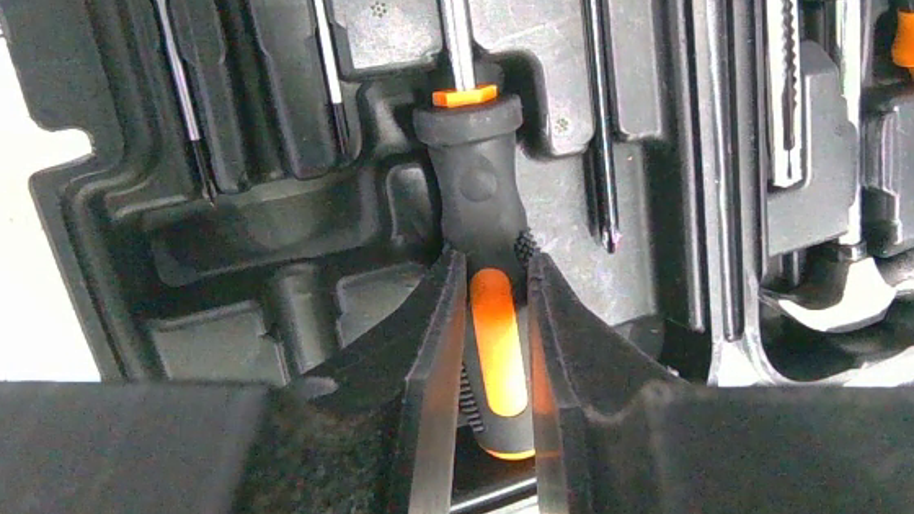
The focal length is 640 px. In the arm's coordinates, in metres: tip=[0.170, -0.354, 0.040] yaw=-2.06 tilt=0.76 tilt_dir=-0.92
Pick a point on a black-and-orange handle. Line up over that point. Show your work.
Black-and-orange handle: pixel (474, 172)
Where the gripper would land: (494, 267)
Error right in the picture ~ -0.006 m
Error up in the picture ~ 0.023 m
Picture right, in the arm's axes = (cos(yaw), sin(yaw)) = (cos(-2.06), sin(-2.06)) = (-0.470, -0.883)
Picture up, in the arm's axes = (-sin(yaw), cos(yaw)) = (0.883, -0.470)
Move = error right * picture right + error up * picture up = -0.006 * (-0.470, -0.883) + 0.023 * (0.883, -0.470) = (0.023, -0.006) m
Goal = tip + move = (0.170, -0.354) + (0.023, -0.006) = (0.193, -0.360) m
Length of the move = sqrt(0.023**2 + (-0.006)**2) = 0.024 m
Lined up already (within 0.02 m)? 0.024 >= 0.02, so no
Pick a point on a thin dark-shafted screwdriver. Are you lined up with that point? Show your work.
Thin dark-shafted screwdriver: pixel (591, 33)
Where the gripper would land: (494, 267)
Error right in the picture ~ 0.027 m
Error up in the picture ~ 0.054 m
Picture right, in the arm's axes = (cos(yaw), sin(yaw)) = (cos(-2.06), sin(-2.06)) = (-0.470, -0.883)
Picture up, in the arm's axes = (-sin(yaw), cos(yaw)) = (0.883, -0.470)
Move = error right * picture right + error up * picture up = 0.027 * (-0.470, -0.883) + 0.054 * (0.883, -0.470) = (0.035, -0.049) m
Goal = tip + move = (0.170, -0.354) + (0.035, -0.049) = (0.205, -0.403) m
Length of the move = sqrt(0.035**2 + (-0.049)**2) = 0.060 m
Lined up (within 0.02 m)? 0.060 >= 0.02, so no
